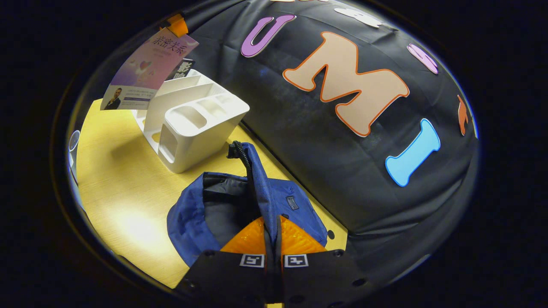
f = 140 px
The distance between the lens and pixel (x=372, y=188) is 42 centimeters.
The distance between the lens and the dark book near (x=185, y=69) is 29 centimeters.
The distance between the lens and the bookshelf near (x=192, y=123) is 25 centimeters.
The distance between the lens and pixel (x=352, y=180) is 46 centimeters.
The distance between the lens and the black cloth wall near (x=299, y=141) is 51 centimeters.
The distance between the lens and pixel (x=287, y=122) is 50 centimeters.
